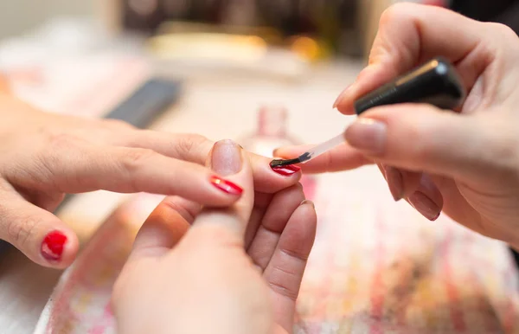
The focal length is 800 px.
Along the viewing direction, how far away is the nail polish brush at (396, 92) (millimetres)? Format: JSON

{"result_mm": 277}

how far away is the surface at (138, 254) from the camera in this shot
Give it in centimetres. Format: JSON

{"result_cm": 29.5}

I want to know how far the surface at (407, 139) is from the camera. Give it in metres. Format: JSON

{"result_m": 0.264}

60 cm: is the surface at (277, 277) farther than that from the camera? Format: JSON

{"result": false}

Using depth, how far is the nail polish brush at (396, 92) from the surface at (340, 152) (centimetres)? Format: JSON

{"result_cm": 8.5}

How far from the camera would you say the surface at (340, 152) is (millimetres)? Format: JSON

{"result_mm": 358}

